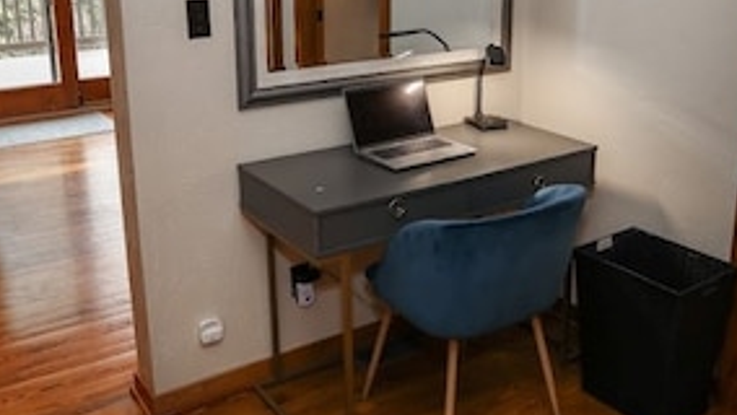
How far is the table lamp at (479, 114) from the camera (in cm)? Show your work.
Endpoints: (487, 45), (492, 131)
Actual span ≈ 30.7 cm
Span in the image = sqrt((492 - 487)^2 + (131 - 45)^2) = 86 px
Focal length ≈ 810 px
Distance from the camera = focal length * actual span / span in the image = 810 * 30.7 / 86 = 289.2 cm
